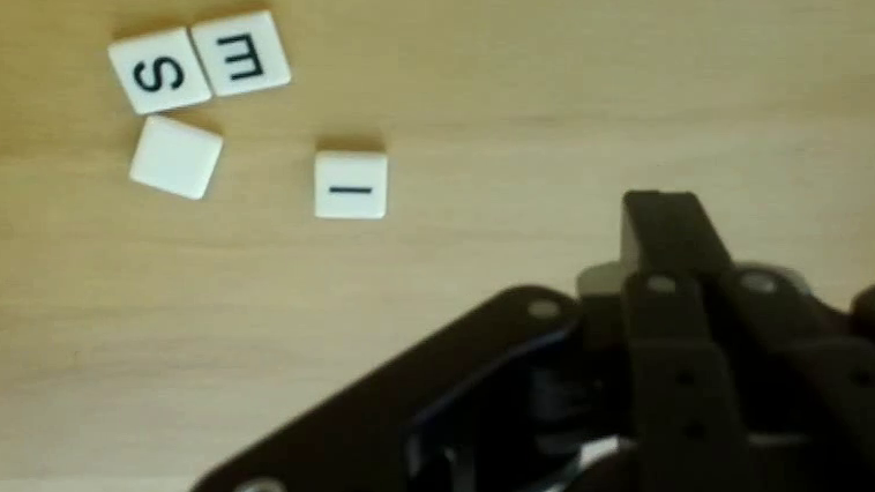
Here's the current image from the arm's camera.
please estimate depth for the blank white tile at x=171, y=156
8.4 inches.
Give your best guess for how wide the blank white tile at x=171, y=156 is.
0.8 inches.
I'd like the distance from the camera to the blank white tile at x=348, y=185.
8.9 inches.
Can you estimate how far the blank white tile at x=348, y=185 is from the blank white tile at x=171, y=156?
1.8 inches.
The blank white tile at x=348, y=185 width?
0.7 inches.
